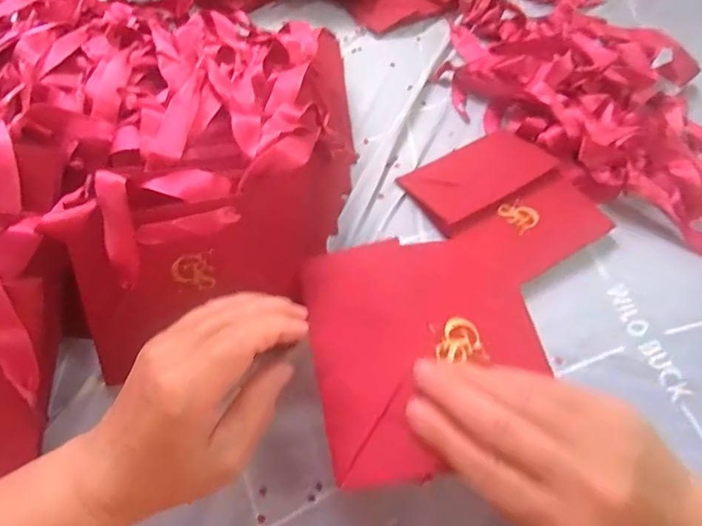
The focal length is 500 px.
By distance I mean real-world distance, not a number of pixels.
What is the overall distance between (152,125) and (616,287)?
0.407 m

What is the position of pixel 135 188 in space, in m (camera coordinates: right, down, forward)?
(-0.127, -0.044, 0.277)

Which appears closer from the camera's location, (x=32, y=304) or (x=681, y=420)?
(x=32, y=304)

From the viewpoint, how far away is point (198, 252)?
0.966ft

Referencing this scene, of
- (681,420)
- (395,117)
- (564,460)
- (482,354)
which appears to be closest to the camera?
(564,460)

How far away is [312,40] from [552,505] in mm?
421

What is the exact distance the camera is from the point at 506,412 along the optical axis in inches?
10.28

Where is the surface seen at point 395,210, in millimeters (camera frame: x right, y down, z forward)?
(37, -50, 467)

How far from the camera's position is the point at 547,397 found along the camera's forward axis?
0.272m

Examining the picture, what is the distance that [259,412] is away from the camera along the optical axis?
0.850 feet

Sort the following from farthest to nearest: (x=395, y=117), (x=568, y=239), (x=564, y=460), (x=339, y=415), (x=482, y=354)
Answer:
(x=395, y=117)
(x=568, y=239)
(x=482, y=354)
(x=339, y=415)
(x=564, y=460)

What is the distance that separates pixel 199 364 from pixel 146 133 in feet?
0.542

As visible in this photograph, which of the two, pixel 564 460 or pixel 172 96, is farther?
pixel 172 96

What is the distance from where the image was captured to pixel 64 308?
32.0 cm

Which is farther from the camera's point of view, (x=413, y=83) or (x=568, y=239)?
(x=413, y=83)

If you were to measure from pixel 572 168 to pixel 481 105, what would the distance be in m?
0.116

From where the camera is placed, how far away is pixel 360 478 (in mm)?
287

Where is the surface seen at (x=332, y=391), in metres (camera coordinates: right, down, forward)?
(-0.013, 0.073, 0.302)

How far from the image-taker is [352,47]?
0.579 metres

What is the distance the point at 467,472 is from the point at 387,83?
0.416 m

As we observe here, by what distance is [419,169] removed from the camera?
0.498 meters

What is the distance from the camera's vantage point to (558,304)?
0.455 metres

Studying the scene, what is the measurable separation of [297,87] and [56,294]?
9.27 inches
